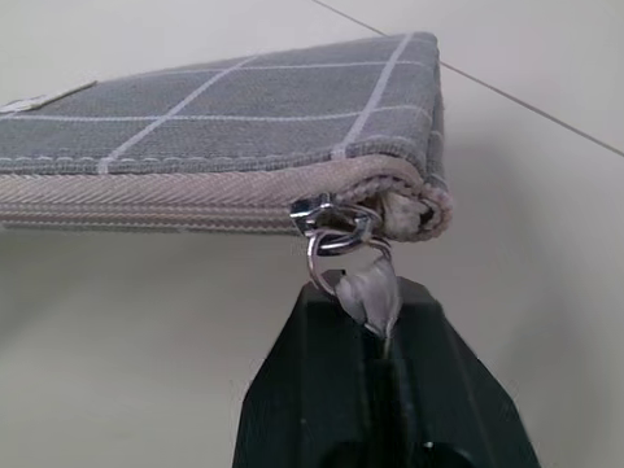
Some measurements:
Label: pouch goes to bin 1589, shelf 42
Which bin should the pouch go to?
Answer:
Bin 1589
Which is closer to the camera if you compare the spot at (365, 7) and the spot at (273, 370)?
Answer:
The spot at (273, 370).
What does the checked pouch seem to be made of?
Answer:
Woven fabric
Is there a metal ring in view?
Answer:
Yes, there is.
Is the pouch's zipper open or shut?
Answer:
The zipper looks shut.
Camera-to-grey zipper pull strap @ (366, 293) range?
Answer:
About 7 cm.
